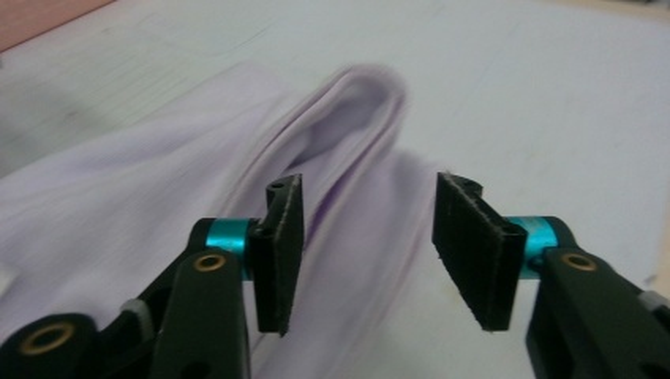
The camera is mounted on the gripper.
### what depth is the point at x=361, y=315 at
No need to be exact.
16 cm

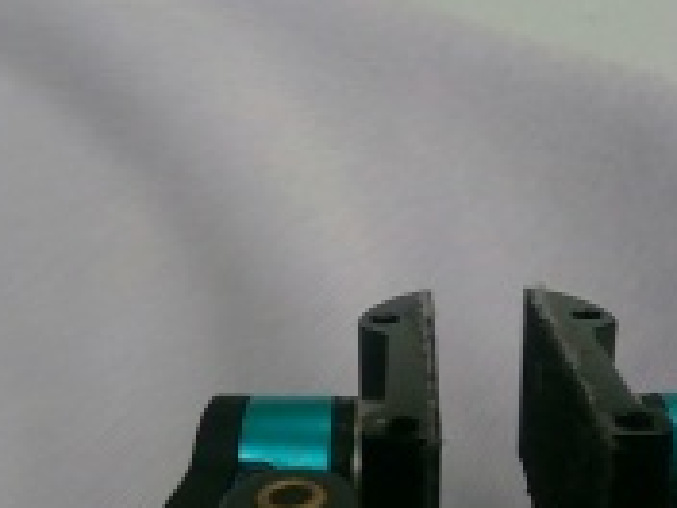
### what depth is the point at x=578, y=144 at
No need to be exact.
17 cm

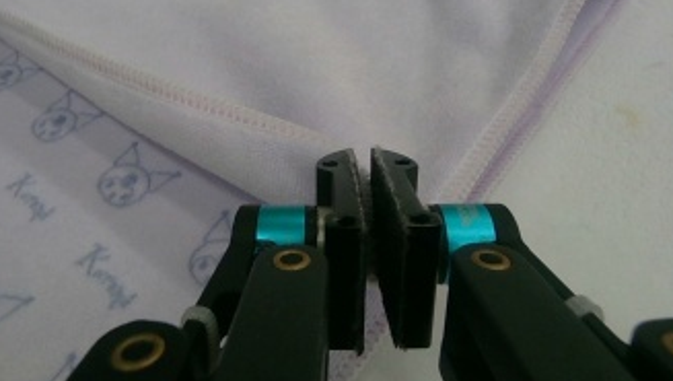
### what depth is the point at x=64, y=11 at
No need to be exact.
20 cm

